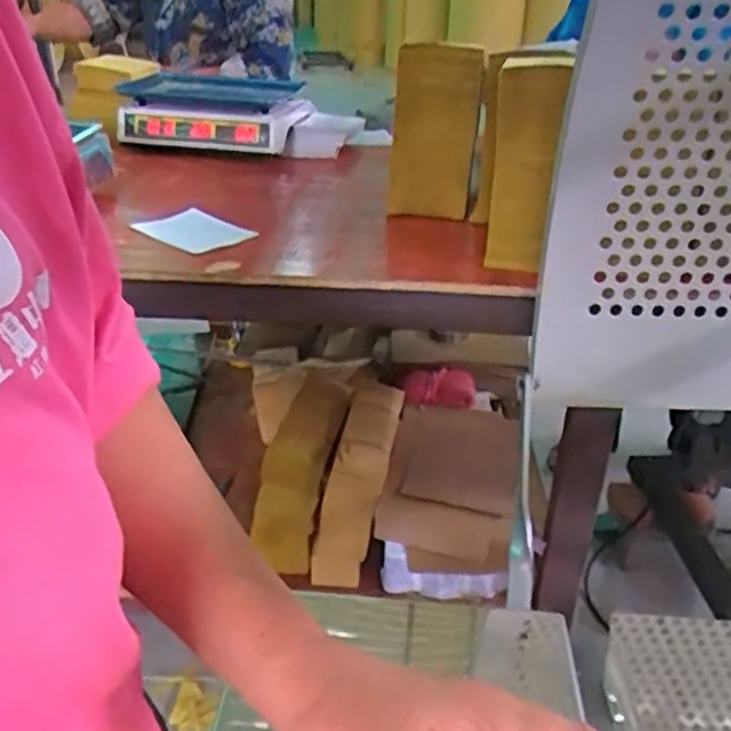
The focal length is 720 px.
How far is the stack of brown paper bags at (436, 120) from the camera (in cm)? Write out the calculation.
Opposite edges: (443, 43), (429, 217)
Real span ≈ 23.6 cm
Span in the image = sqrt((443 - 429)^2 + (217 - 43)^2) = 175 px
Distance from the camera = focal length * real span / span in the image = 720 * 23.6 / 175 = 97.1 cm
